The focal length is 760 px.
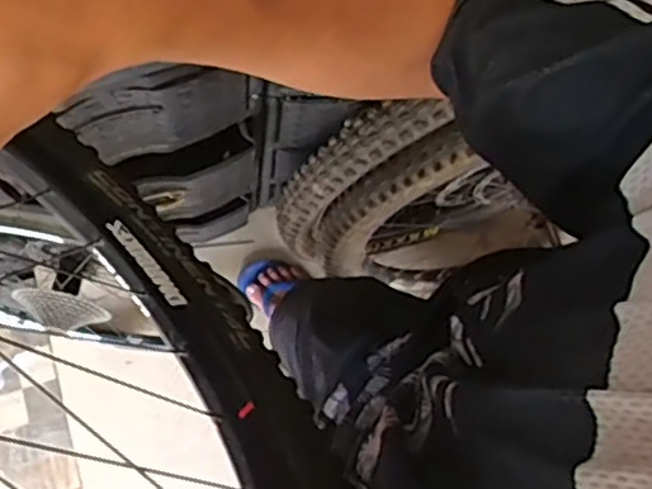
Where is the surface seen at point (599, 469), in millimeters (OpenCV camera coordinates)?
(84, 69, 264)

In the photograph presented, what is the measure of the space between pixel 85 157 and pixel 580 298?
1.404ft

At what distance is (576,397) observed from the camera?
0.284m

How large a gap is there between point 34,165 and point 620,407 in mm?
459

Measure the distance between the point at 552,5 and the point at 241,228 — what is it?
112.7 centimetres

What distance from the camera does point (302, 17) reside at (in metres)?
0.356

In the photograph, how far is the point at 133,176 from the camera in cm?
92.2

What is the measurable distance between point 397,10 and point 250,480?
0.285 meters

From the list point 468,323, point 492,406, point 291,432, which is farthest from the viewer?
point 291,432

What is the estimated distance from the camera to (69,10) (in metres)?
0.274

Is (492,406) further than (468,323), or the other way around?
(468,323)

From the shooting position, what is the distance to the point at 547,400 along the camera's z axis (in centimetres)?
29.8

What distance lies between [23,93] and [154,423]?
1219 mm

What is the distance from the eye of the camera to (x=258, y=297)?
1425mm

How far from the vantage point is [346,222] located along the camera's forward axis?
104.1cm

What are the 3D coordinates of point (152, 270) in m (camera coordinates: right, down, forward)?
(-0.133, 0.019, 0.571)

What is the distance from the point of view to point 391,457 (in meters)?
0.445

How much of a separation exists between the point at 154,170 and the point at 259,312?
546mm

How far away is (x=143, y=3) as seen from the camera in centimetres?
29.6

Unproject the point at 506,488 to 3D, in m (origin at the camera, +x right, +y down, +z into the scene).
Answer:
(0.067, 0.092, 0.316)

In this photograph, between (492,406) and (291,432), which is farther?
(291,432)

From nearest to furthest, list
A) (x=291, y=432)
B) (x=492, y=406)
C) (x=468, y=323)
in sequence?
1. (x=492, y=406)
2. (x=468, y=323)
3. (x=291, y=432)
